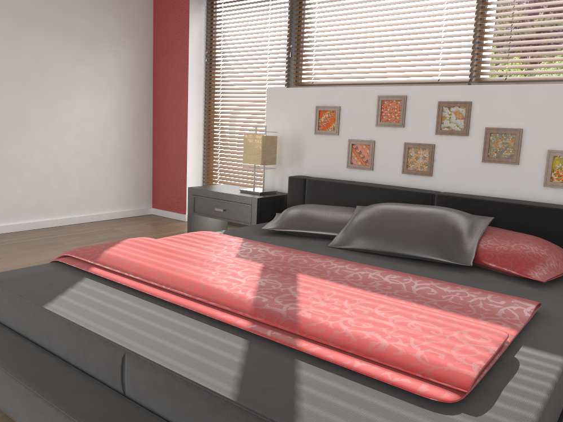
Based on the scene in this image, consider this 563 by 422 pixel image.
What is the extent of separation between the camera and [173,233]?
418cm

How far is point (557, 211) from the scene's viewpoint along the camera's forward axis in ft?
8.34

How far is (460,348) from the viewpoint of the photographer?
1.30 metres

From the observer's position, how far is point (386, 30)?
350 cm

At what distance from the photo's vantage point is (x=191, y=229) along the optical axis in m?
3.87

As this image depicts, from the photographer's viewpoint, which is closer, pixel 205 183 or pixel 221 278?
pixel 221 278

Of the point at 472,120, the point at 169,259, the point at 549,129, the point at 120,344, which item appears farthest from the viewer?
the point at 472,120

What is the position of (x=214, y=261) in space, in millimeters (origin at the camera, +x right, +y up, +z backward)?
(-269, -202, -2015)

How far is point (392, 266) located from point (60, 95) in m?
3.20

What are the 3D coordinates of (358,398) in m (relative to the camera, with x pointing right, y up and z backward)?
(0.17, -0.42, -1.13)

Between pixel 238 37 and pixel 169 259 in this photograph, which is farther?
pixel 238 37

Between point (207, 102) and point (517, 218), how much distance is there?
9.84ft

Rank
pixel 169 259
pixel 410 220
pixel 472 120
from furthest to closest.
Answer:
pixel 472 120 > pixel 410 220 > pixel 169 259

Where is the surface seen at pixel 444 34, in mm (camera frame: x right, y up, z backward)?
(1082, 1170, -3315)

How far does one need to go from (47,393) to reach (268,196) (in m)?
2.34

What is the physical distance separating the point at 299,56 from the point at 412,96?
1.17 metres

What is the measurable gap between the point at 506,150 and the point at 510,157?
43 mm

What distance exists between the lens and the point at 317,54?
12.7 ft

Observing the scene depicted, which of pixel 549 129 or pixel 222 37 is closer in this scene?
pixel 549 129

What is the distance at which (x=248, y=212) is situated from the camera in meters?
3.50

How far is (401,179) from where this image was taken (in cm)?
325

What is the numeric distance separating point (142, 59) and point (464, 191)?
3.20 metres

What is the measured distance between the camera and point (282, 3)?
4.01 metres
